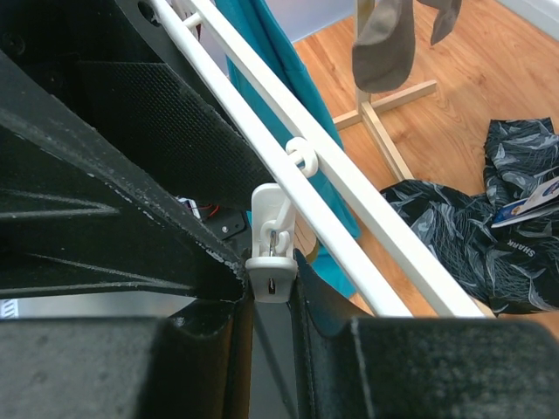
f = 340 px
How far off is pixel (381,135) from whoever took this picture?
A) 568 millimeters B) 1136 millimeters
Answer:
A)
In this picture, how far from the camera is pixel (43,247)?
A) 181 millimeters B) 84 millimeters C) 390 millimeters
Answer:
B)
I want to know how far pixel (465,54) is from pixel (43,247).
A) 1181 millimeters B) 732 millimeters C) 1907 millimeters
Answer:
B)
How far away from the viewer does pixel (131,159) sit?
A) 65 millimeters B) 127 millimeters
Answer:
B)
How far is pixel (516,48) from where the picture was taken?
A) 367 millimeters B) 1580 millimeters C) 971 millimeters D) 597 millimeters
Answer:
D)
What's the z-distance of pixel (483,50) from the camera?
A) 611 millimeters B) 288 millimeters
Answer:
A)
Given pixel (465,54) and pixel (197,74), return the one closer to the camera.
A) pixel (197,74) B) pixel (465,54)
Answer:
A)
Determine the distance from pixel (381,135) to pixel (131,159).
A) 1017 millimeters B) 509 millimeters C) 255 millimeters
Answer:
B)
